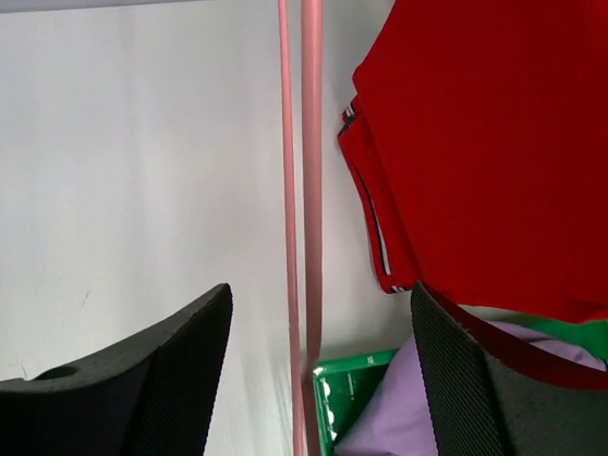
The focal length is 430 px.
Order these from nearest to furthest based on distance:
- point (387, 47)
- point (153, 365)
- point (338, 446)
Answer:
point (153, 365) → point (387, 47) → point (338, 446)

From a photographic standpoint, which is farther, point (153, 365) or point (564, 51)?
point (564, 51)

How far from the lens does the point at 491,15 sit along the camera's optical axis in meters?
0.25

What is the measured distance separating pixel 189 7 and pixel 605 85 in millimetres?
450

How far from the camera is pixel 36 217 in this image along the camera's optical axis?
44.5 centimetres

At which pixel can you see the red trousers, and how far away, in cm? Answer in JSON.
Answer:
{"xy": [519, 139], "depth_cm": 25.8}

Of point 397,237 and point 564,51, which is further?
point 397,237

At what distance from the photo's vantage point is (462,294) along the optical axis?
348mm

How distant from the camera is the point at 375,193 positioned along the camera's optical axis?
44.2cm

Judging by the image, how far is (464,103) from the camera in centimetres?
29.0

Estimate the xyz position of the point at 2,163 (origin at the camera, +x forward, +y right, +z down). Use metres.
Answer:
(0.454, -0.311, -0.066)

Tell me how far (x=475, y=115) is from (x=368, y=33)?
0.28 meters

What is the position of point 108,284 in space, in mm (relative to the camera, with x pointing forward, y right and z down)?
(436, -197, 57)

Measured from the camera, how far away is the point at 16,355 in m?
0.42

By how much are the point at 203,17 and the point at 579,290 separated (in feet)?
1.55

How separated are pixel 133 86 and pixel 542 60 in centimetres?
41.0

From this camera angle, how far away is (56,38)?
19.09 inches

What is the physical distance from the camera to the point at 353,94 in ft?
1.63
